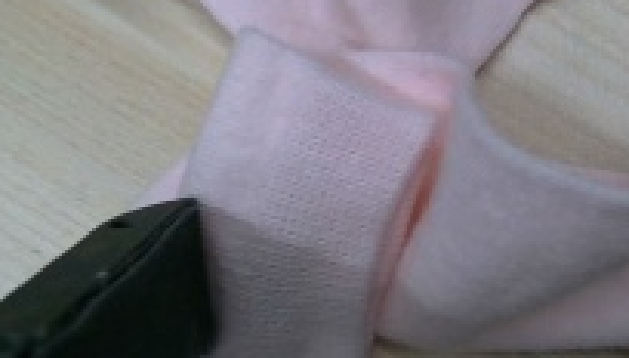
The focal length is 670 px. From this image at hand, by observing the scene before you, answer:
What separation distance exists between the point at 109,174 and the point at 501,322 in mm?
75

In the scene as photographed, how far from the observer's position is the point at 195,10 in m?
0.128

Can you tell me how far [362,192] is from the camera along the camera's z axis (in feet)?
0.306

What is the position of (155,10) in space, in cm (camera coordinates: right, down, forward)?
(-2.8, -3.1, 13.1)

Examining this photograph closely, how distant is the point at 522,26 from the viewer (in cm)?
11.3

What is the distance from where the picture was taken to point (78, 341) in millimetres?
68

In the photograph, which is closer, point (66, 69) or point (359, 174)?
point (359, 174)

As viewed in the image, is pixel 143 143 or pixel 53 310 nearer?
pixel 53 310

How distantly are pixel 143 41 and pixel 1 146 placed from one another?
0.107ft

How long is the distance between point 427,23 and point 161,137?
0.170 feet

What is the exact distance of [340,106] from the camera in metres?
0.095

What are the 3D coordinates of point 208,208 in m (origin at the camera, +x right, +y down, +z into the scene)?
(-0.014, 0.004, 0.097)

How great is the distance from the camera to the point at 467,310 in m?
0.102

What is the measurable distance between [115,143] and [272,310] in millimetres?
51

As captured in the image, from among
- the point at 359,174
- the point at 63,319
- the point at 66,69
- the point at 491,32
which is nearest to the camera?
the point at 63,319

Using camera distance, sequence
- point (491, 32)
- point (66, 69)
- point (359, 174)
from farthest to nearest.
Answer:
point (66, 69) → point (491, 32) → point (359, 174)

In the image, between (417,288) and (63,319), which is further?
(417,288)

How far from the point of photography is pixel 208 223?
0.097 meters

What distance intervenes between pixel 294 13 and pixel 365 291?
4.7 cm

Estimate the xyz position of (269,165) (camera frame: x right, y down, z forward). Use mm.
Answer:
(-6, -2, 96)

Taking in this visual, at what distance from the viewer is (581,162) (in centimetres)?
10.8

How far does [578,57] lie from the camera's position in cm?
10.9

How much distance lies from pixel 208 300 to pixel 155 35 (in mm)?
56
